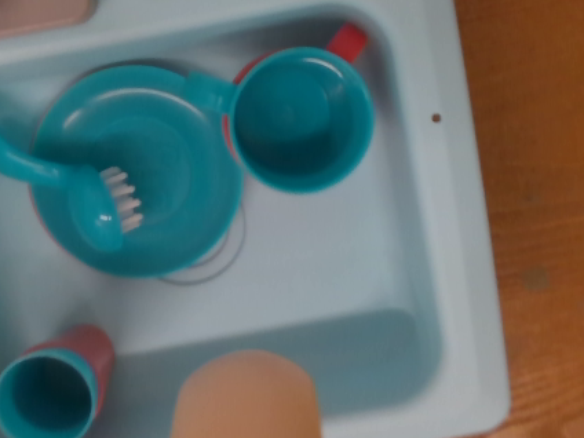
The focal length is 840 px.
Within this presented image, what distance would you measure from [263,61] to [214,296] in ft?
0.433

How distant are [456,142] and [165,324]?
0.541ft

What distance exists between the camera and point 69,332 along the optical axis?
38.7cm

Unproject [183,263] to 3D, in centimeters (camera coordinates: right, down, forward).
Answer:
(-5.0, 2.1, 38.7)

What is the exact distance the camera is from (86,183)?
0.359m

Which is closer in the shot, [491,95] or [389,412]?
[389,412]

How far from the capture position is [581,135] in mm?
440

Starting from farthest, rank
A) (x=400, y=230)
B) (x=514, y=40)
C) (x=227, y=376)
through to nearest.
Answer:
(x=514, y=40)
(x=400, y=230)
(x=227, y=376)

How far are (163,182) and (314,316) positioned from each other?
0.321 ft

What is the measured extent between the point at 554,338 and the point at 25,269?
0.275m

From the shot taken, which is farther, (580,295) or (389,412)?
(580,295)

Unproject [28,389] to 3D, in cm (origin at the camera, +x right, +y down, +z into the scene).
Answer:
(-11.5, 7.4, 36.6)

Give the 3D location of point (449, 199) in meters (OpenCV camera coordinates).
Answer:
(0.063, -0.008, 0.340)

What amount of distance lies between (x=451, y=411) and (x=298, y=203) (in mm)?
115

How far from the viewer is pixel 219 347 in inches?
15.99

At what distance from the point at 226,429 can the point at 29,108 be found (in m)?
0.281

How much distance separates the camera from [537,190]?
0.444 m

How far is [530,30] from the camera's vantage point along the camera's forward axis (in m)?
0.430

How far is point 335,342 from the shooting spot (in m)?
0.408

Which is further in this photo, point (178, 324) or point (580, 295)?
point (580, 295)

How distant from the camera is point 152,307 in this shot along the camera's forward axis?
40.4 centimetres

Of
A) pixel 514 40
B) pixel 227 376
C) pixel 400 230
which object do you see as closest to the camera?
pixel 227 376

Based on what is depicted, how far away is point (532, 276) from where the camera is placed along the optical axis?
45.1 centimetres
